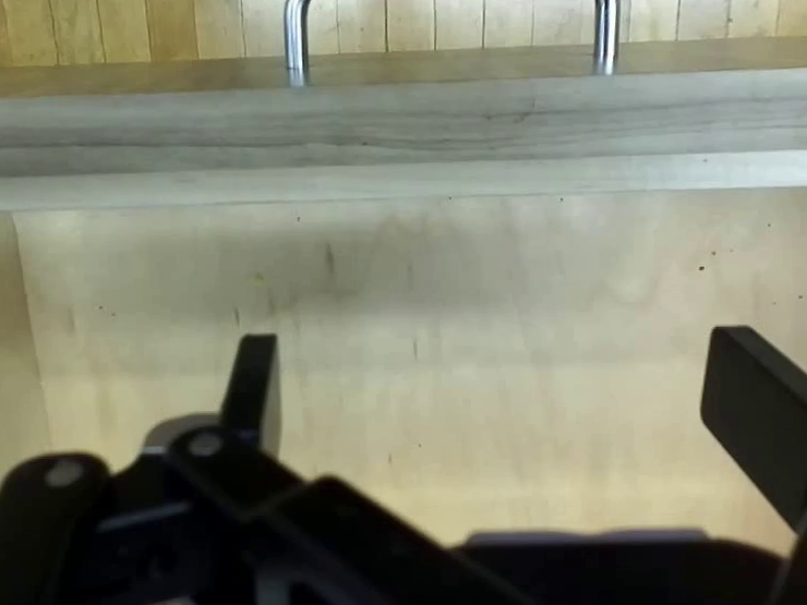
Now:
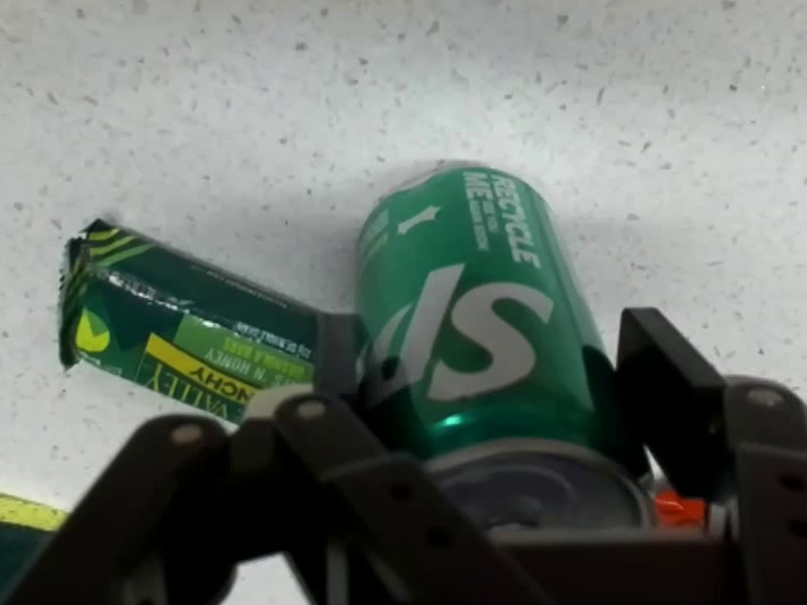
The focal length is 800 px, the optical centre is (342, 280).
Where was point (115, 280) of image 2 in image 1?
out of view
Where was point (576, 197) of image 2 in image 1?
out of view
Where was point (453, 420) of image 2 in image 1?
out of view
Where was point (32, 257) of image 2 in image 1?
out of view
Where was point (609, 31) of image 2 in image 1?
out of view
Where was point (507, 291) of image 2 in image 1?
out of view
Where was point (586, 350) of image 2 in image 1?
out of view
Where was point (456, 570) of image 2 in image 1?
on the gripper
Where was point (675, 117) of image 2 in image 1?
out of view
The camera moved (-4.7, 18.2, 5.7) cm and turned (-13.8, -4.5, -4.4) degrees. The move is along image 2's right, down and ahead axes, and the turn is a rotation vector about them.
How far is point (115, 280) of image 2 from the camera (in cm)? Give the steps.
Match in image 1: out of view, so can't triangulate
Depth ≈ 23.3 cm
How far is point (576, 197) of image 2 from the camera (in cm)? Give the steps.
Match in image 1: out of view, so can't triangulate
Depth ≈ 22.4 cm
